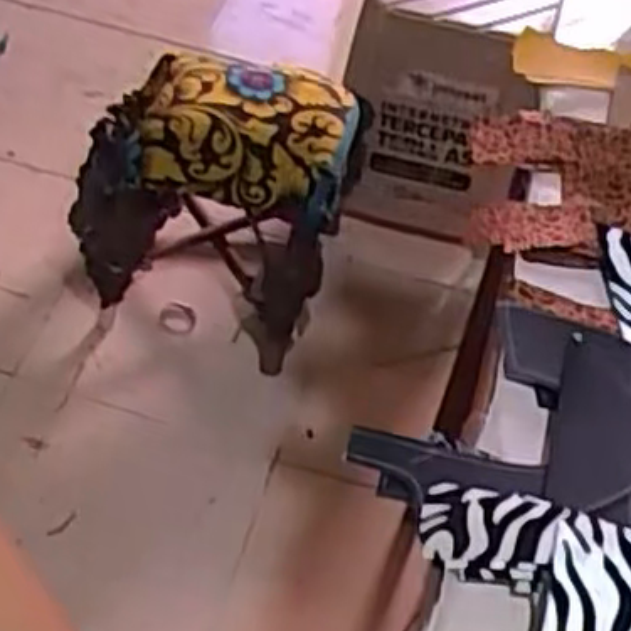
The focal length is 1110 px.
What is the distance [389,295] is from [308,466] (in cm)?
35.7

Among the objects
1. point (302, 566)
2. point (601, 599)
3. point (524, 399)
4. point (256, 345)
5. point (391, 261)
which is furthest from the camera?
point (391, 261)

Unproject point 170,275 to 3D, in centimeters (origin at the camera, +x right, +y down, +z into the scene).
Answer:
(-23.1, -6.4, 176.2)

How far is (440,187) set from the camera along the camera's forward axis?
1.802 meters

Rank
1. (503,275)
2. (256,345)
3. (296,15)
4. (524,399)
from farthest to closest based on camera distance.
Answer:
(296,15)
(256,345)
(503,275)
(524,399)

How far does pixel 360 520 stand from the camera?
1540mm

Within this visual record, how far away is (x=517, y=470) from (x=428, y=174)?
1.156 m

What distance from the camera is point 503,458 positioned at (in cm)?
71.0

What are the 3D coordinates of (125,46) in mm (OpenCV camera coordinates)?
(-379, -536, 2210)

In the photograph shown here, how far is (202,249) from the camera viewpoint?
1.755 meters

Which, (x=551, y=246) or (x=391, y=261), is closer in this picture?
(x=551, y=246)

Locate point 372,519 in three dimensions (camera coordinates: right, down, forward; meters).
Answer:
(0.079, 0.283, 1.537)

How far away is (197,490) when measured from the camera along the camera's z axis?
1584mm

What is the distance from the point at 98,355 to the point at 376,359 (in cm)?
43.1

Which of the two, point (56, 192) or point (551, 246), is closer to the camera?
point (551, 246)

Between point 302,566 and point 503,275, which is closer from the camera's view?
point 503,275

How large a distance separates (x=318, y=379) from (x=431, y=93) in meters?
0.473

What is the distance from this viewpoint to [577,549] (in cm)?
63.6

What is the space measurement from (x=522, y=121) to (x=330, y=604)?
79.5 cm

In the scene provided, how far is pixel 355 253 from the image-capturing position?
185.7 cm

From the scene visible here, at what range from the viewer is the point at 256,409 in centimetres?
167.7

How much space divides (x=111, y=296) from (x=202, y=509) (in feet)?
1.173

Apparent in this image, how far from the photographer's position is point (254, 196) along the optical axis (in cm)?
148.0
